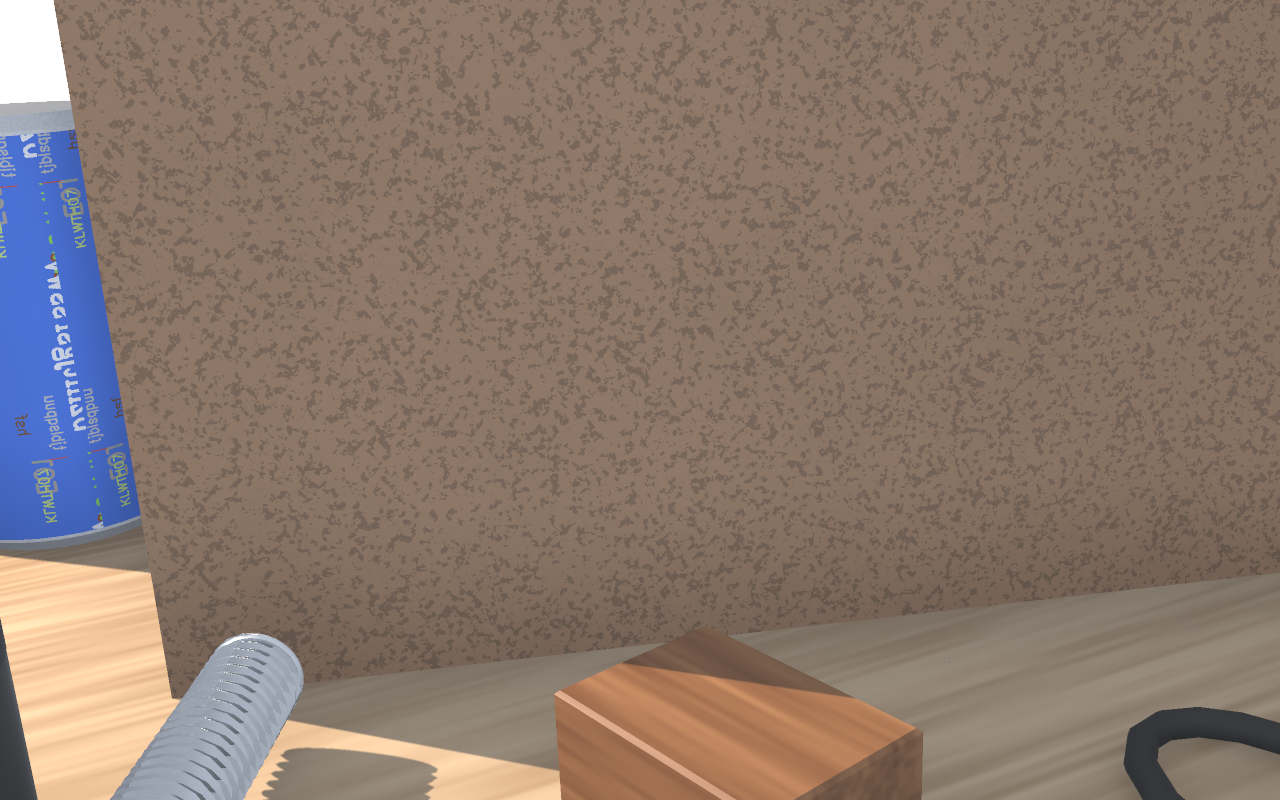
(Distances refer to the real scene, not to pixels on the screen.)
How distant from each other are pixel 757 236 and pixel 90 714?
0.588ft

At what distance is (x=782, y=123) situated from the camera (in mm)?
274

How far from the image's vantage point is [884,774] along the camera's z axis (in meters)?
0.213

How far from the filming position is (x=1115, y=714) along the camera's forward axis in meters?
0.267

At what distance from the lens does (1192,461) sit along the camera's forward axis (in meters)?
0.313

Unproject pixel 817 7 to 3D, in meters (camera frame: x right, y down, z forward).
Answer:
(0.037, -0.081, 0.268)

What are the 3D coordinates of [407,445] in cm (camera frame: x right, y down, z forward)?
(-5.0, 1.0, 28.1)

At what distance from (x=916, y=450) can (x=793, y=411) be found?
3.2cm

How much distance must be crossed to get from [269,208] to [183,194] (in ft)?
0.055

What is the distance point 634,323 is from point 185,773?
12.6 centimetres

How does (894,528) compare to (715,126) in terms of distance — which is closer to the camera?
(715,126)

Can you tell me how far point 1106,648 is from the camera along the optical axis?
29.3cm

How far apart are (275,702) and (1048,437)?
0.182 metres

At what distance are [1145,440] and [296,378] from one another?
196mm

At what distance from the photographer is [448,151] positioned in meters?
0.265

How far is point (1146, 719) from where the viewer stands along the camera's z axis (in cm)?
25.5

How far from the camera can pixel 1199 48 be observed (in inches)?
11.15

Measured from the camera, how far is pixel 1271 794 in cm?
23.9

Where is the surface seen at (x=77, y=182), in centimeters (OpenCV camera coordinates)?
(-15.3, -5.9, 35.3)

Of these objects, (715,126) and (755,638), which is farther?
(755,638)
